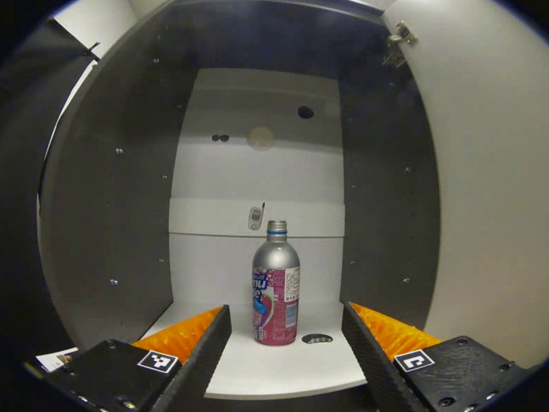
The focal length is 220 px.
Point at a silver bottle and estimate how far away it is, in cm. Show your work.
Position in the image: (275, 285)
Edge pixels: (252, 282), (299, 282)
Span in the image = 299 - 252 = 47 px
Real span ≈ 5.9 cm
Depth = focal length · real span / span in the image = 220 · 5.9 / 47 = 27.6 cm
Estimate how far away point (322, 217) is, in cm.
45.2
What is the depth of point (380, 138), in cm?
32.1
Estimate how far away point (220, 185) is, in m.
0.417
